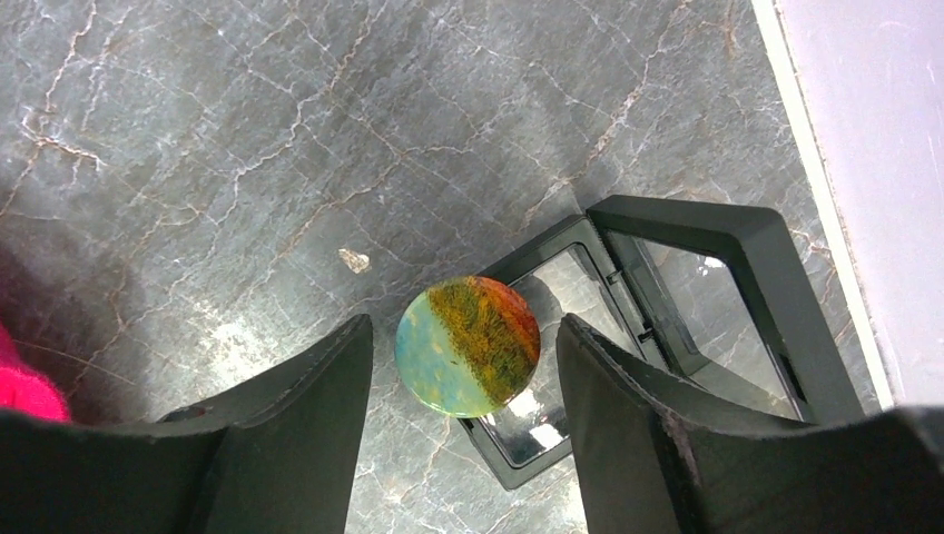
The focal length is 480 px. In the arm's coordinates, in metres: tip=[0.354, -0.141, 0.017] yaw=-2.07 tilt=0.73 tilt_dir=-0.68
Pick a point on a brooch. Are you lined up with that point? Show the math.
Brooch: at (468, 346)
Where the gripper would land if it went straight down: (464, 322)
Offset right in the picture: about 0.000 m
Offset up in the picture: about -0.004 m
Picture right, in the arm's axes = (cos(yaw), sin(yaw)) = (cos(-2.07), sin(-2.07)) = (-0.479, -0.878)
Picture up, in the arm's axes = (-sin(yaw), cos(yaw)) = (0.878, -0.479)
Move = offset right * picture right + offset up * picture up = 0.000 * (-0.479, -0.878) + (-0.004) * (0.878, -0.479) = (-0.004, 0.002) m
Target = tip + move = (0.354, -0.141) + (-0.004, 0.002) = (0.350, -0.139) m
Length of the move = sqrt((-0.004)^2 + 0.002^2) = 0.004 m
Lined up (within 0.02 m)? 0.004 < 0.02, so yes
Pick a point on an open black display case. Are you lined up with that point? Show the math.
Open black display case: at (713, 256)
Where the gripper would land if it went straight down: (464, 322)
Offset right in the picture: about 0.043 m
Offset up in the picture: about 0.028 m
Picture right, in the arm's axes = (cos(yaw), sin(yaw)) = (cos(-2.07), sin(-2.07)) = (-0.479, -0.878)
Picture up, in the arm's axes = (-sin(yaw), cos(yaw)) = (0.878, -0.479)
Move = offset right * picture right + offset up * picture up = 0.043 * (-0.479, -0.878) + 0.028 * (0.878, -0.479) = (0.004, -0.051) m
Target = tip + move = (0.354, -0.141) + (0.004, -0.051) = (0.358, -0.192) m
Length of the move = sqrt(0.004^2 + (-0.051)^2) = 0.051 m
Lined up (within 0.02 m)? 0.051 >= 0.02, so no
